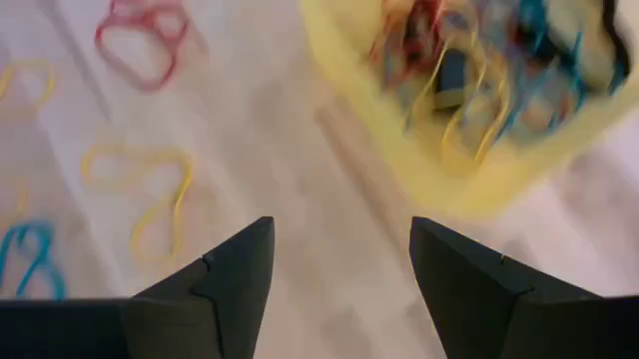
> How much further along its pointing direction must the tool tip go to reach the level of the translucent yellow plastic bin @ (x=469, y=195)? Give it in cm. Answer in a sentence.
The axial distance from the jaws to the translucent yellow plastic bin @ (x=469, y=195) is 12.5 cm.
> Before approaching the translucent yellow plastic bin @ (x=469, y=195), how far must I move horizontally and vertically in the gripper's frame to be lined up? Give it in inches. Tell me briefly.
Shift 4.0 in right and 1.6 in down.
